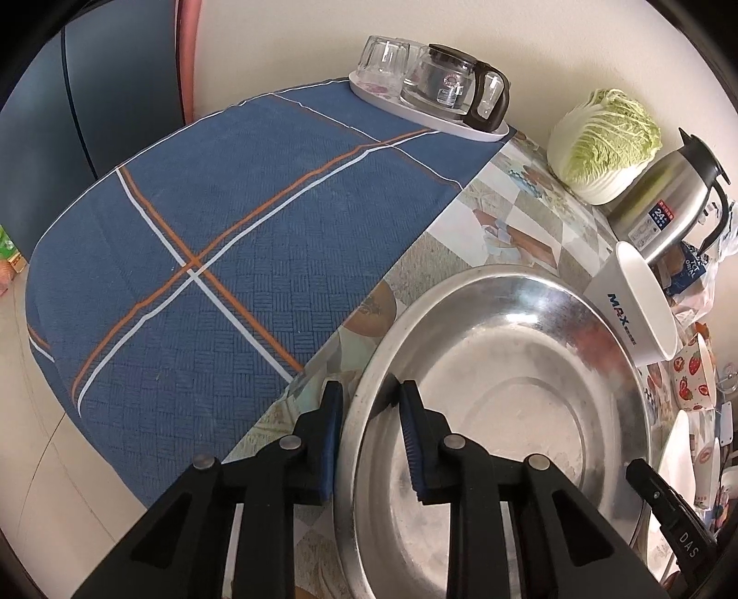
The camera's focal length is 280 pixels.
<question>pixel (205, 120) or pixel (344, 461) nearer to camera
[A] pixel (344, 461) [B] pixel (205, 120)</question>
<answer>A</answer>
<question>pixel (526, 256) or pixel (166, 216) nearer to camera
[A] pixel (166, 216) [B] pixel (526, 256)</question>
<answer>A</answer>
<question>pixel (498, 208) or pixel (572, 318) nearer to camera
[A] pixel (572, 318) [B] pixel (498, 208)</question>
<answer>A</answer>
<question>Compute the depth of pixel (522, 236) in camera coordinates.
[A] 8 centimetres [B] 22 centimetres [C] 13 centimetres [D] 39 centimetres</question>
<answer>B</answer>
<question>Calculate the distance from pixel (344, 461) to pixel (205, 120).
[A] 36 centimetres [B] 65 centimetres</question>
<answer>A</answer>
<question>how far is pixel (572, 318) from pixel (522, 236) in real life
[A] 10 centimetres [B] 2 centimetres [C] 1 centimetre [D] 4 centimetres</question>
<answer>A</answer>
